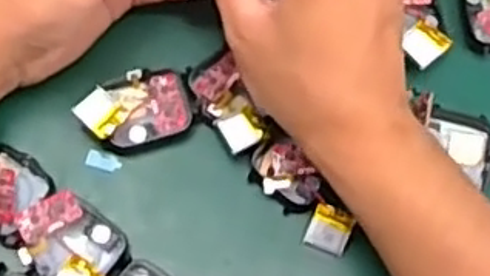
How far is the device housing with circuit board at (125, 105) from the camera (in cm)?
44.5
